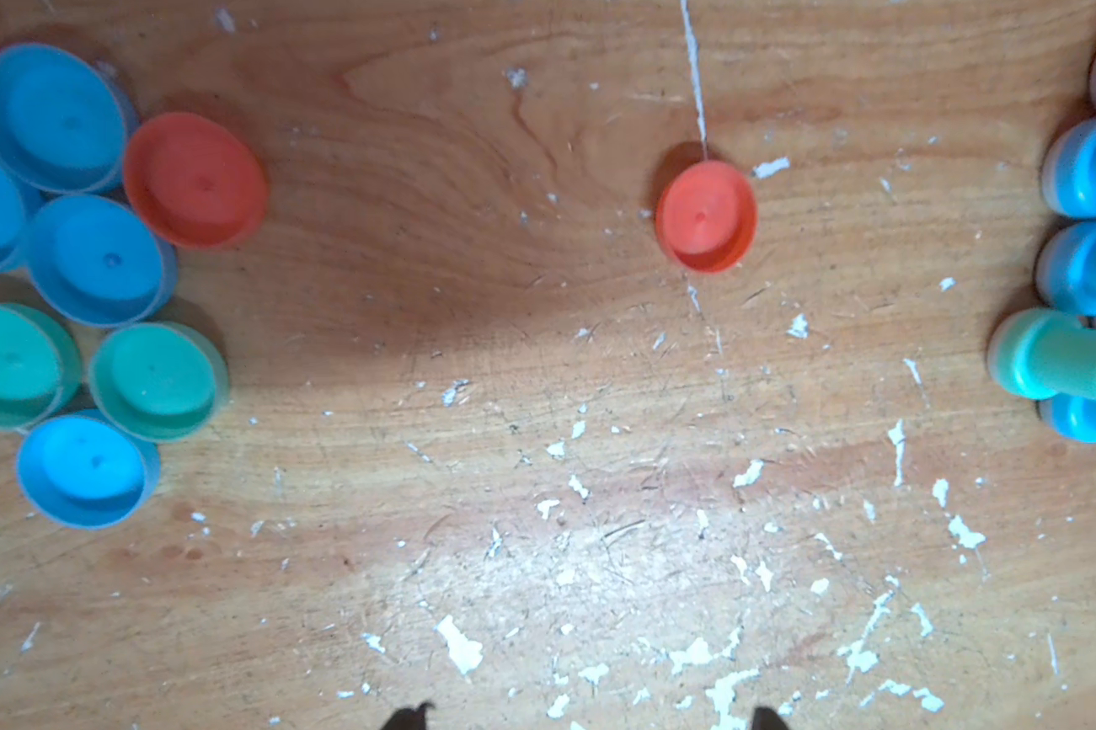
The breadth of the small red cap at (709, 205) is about 28 mm.
